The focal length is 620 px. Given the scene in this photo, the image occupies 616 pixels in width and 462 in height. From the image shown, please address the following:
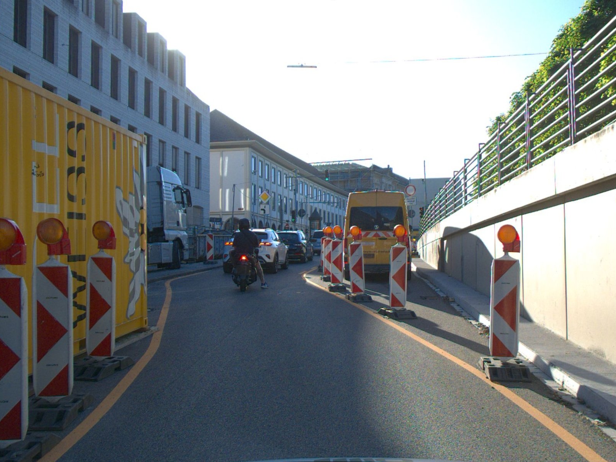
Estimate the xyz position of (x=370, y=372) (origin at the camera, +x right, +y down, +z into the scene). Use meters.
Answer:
(0.68, 1.46, 6.70)

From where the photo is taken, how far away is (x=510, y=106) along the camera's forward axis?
39.4 metres

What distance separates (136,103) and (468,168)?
31999mm

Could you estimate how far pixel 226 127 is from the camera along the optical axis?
71.5m

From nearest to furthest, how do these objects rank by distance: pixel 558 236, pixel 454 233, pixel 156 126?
pixel 558 236 → pixel 454 233 → pixel 156 126

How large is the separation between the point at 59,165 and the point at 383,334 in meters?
4.91

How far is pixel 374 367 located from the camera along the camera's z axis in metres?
6.83

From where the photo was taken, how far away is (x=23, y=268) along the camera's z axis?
5550mm

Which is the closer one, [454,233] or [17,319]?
[17,319]

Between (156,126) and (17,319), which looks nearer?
(17,319)

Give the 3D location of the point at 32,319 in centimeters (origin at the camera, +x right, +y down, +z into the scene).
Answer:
(-182, 56, 419)

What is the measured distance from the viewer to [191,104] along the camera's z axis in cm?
5208

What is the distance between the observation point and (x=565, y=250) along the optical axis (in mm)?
7852

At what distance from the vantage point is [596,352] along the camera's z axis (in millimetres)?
6823

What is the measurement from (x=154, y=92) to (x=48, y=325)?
139ft

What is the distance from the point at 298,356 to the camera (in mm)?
7418

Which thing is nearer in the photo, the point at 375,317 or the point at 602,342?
the point at 602,342

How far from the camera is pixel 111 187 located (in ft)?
24.8

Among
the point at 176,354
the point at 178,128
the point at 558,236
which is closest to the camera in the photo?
the point at 176,354

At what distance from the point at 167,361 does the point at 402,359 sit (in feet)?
8.88

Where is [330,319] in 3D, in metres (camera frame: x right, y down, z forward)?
(0.37, 1.41, 10.38)

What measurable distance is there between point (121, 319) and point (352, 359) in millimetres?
2708

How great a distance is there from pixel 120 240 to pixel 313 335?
2.92m
